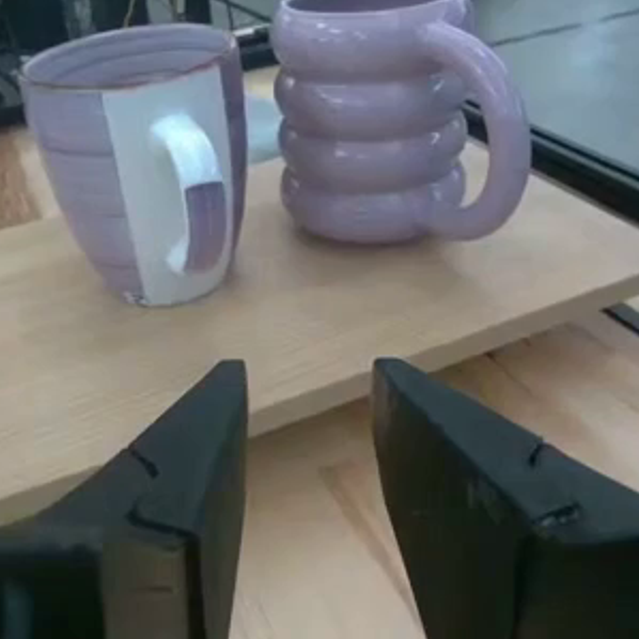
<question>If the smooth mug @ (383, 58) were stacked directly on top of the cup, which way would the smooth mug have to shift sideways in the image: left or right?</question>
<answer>Left.</answer>
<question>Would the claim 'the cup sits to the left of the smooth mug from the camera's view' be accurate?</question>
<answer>Yes.</answer>
